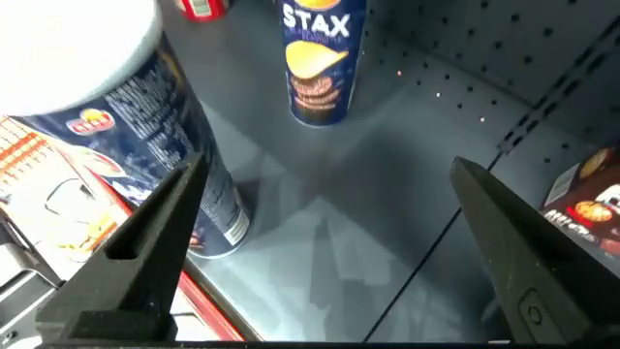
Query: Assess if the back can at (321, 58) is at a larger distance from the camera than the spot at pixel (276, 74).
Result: Nope
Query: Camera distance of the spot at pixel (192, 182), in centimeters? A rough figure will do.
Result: Somewhere near 10cm.
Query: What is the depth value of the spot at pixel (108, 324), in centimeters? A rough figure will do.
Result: That's 6cm.
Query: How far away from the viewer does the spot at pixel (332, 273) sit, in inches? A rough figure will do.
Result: Roughly 11in.
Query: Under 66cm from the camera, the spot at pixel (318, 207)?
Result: Yep
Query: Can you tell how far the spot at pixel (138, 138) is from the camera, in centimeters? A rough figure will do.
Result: It's roughly 13cm from the lens.
